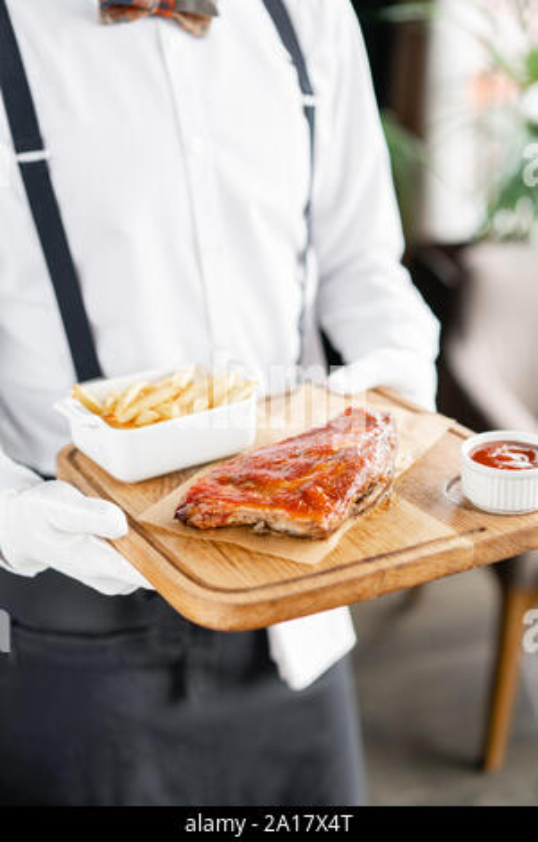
Comparing the white glove near (390, 375) and the grilled pork rib, the more distant object is the white glove.
From the lens, the white ceramic dish near (158, 436) is about 111 cm away.
The estimate for the length of the grilled pork rib is 18 cm.
